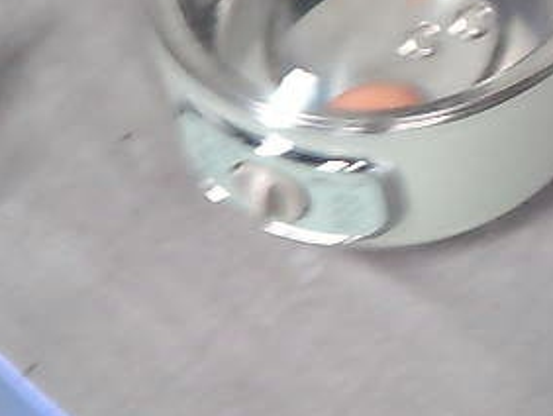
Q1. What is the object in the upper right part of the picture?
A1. It is a pale green electric cooking pot with a knob on its front.

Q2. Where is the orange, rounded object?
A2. Inside the round container

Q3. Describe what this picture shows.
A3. A pale green appliance with a silver knob and a shiny rim stands on a grey surface, with something orange visible inside it and a blue edge in the bottom-left corner.

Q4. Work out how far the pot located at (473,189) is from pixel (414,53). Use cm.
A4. Around 12.6 centimeters, point to point.

